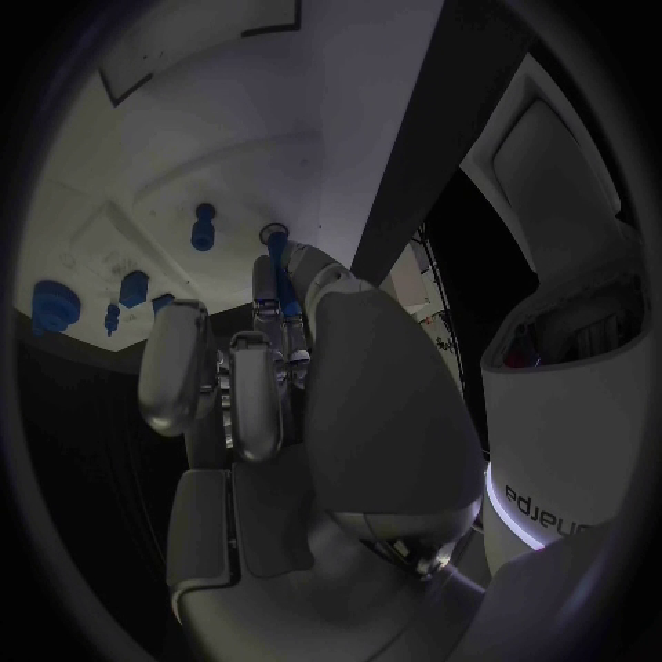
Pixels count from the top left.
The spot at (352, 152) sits 9.5 cm from the camera.
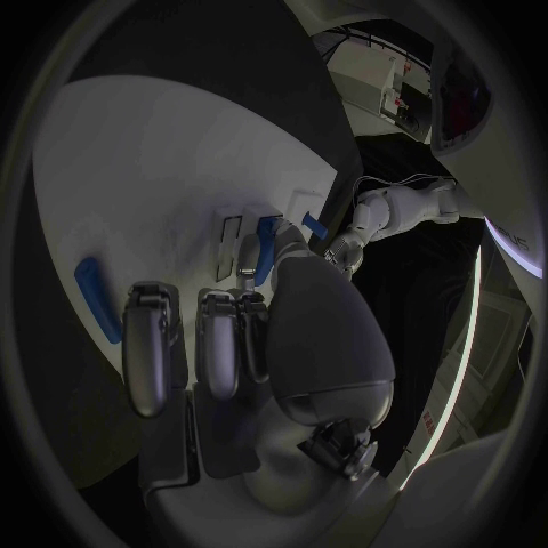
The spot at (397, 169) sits 85.8 cm from the camera.
